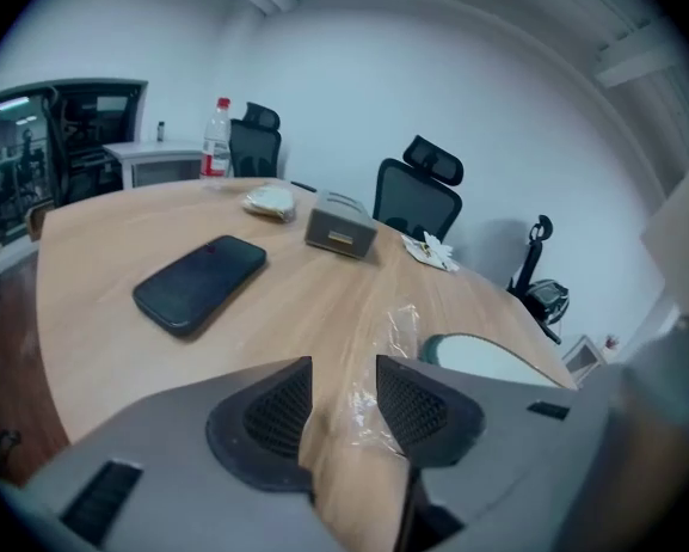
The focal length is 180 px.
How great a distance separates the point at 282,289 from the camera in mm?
200

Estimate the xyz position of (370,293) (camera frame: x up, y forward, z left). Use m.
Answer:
(-0.025, 0.259, -0.038)

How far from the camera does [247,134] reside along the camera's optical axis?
0.943 m

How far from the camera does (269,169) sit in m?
1.240

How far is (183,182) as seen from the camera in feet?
1.158

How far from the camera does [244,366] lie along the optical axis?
118mm

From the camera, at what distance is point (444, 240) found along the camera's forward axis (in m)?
1.297

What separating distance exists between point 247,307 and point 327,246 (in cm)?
17.8

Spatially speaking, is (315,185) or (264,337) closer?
(264,337)

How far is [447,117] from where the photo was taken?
91.5cm

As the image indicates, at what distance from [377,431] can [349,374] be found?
0.170 feet

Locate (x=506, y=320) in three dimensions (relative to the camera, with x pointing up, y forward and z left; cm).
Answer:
(-11.8, 36.9, -41.9)

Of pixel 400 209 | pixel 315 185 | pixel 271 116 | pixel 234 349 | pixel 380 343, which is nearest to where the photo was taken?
pixel 234 349

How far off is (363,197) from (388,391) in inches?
56.90

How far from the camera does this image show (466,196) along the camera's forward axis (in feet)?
3.658

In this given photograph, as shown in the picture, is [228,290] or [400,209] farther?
[400,209]

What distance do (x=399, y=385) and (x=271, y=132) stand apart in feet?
5.357

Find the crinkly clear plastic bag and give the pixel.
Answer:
(403, 323)
